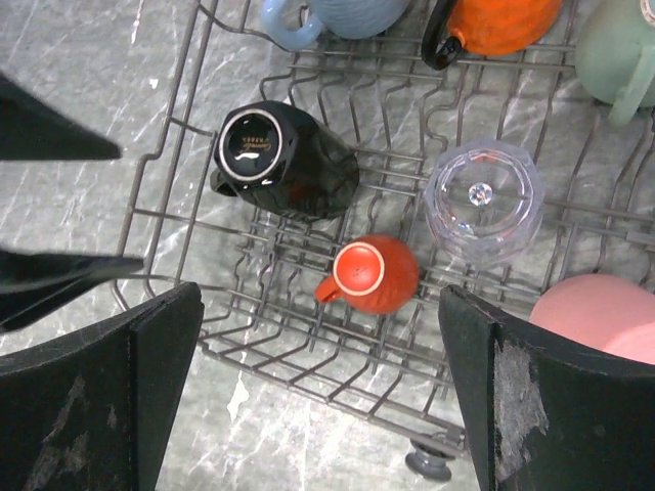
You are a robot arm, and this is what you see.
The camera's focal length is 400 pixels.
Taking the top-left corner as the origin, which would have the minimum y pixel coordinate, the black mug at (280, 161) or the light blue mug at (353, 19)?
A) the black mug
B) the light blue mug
B) the light blue mug

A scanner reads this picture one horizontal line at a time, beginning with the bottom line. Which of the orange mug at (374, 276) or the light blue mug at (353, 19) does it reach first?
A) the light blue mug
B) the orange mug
B) the orange mug

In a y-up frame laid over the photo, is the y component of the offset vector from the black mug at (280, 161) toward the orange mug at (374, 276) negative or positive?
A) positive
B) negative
B) negative

